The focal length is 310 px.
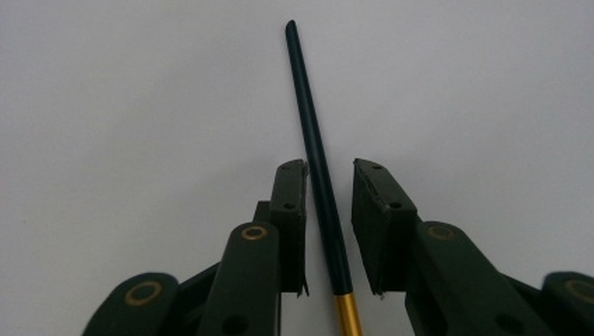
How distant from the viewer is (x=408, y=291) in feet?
0.25

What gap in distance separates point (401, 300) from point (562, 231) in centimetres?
6.6

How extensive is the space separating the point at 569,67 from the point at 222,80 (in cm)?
14.2

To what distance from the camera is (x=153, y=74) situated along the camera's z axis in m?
0.13

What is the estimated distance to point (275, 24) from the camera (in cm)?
13.1

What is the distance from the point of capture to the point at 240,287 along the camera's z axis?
55 millimetres

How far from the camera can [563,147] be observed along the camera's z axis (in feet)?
0.39

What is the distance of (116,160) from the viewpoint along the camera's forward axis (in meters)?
0.13

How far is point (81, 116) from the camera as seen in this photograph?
0.13 m

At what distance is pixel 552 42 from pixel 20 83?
22.9 centimetres

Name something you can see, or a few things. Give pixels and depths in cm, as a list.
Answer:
- slim dark pen (315, 153): 12.0 cm

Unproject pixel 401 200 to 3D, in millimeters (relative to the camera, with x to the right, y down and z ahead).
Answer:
(25, 8, 74)

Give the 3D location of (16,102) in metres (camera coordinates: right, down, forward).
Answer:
(-0.125, -0.029, 0.134)

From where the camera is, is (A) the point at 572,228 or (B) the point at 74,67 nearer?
(A) the point at 572,228

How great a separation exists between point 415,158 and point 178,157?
96 mm

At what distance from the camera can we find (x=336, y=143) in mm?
123
